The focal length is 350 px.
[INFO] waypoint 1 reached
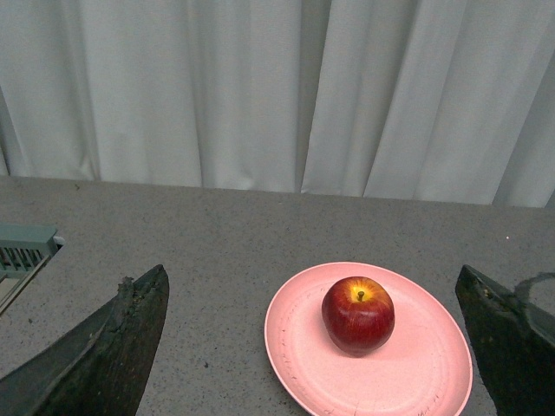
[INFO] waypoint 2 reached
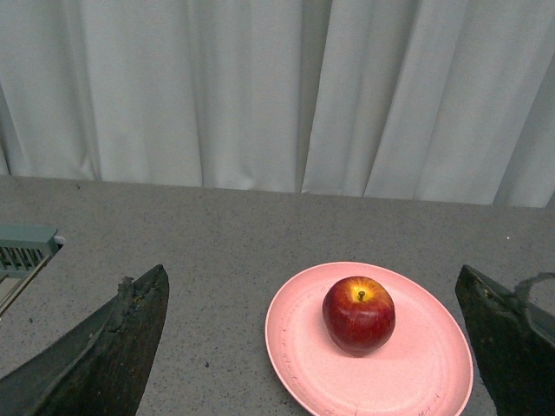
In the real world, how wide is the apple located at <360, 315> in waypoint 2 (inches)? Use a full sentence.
In reality, the apple located at <360, 315> in waypoint 2 is 3.0 inches wide.
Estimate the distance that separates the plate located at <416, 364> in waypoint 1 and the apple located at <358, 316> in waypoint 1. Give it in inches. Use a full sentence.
The Euclidean distance from the plate located at <416, 364> in waypoint 1 to the apple located at <358, 316> in waypoint 1 measures 3.9 inches.
